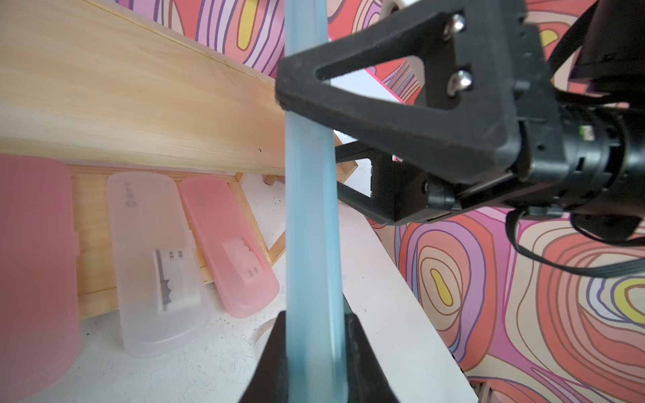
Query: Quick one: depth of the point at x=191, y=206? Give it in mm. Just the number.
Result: 320
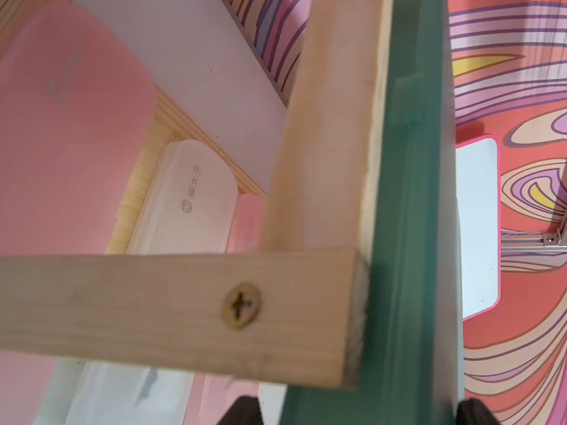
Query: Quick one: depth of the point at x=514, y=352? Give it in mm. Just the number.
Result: 634
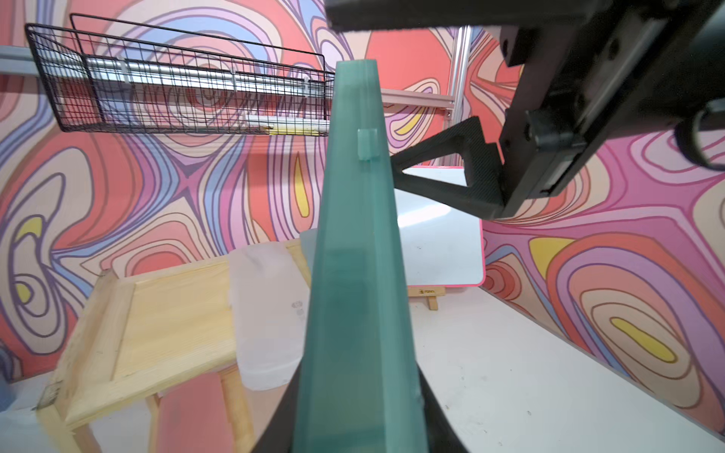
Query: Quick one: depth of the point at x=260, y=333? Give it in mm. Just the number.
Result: 212
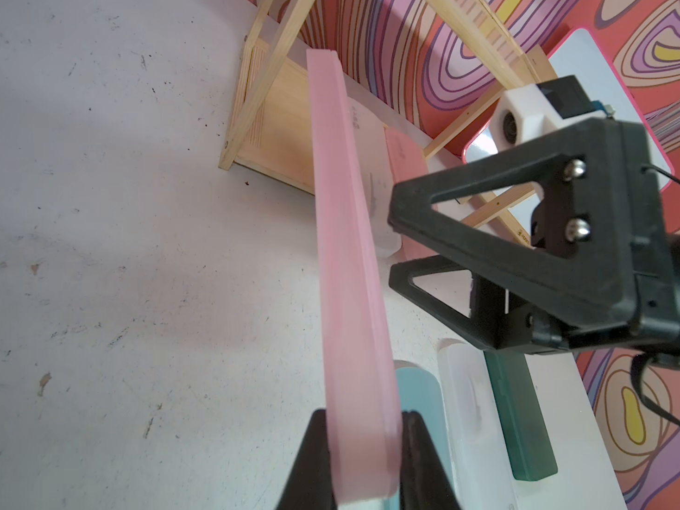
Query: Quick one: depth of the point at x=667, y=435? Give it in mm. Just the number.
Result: 497
